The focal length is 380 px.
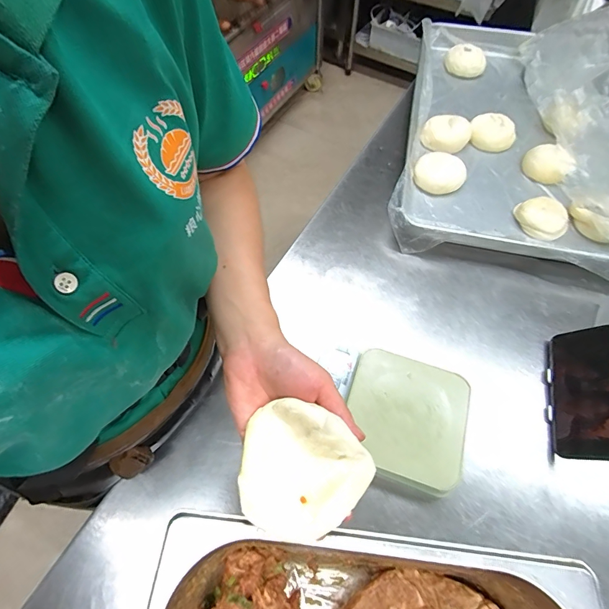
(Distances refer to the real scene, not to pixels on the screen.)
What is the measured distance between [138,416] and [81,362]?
0.162 m

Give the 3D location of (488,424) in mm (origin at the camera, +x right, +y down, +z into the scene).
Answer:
(237, 155, 488)

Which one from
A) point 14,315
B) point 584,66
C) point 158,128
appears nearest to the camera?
point 14,315

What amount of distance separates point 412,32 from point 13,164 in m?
2.506

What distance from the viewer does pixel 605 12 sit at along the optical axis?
2.630ft

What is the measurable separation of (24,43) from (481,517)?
538mm

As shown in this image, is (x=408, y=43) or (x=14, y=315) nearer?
(x=14, y=315)

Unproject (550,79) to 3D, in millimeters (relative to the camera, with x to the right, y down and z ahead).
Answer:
(504, -459, 772)

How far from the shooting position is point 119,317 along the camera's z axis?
0.220 meters

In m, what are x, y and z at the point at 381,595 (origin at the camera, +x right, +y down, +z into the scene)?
(0.073, 0.274, 0.356)

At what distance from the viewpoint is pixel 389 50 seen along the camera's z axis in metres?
2.148

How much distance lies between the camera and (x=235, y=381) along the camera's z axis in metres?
0.303

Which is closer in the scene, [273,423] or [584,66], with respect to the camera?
[273,423]

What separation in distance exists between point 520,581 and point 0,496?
147.8 centimetres

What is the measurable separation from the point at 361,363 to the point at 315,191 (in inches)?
60.86

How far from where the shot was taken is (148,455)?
1.315 ft

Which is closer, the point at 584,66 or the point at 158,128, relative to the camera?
the point at 158,128

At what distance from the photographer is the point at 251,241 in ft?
1.198

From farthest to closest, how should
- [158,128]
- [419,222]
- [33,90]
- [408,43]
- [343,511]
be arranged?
[408,43] > [419,222] > [343,511] > [158,128] > [33,90]

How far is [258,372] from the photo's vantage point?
0.990ft

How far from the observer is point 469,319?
54.9 centimetres

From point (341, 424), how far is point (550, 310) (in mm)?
444

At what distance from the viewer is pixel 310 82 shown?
2258 millimetres
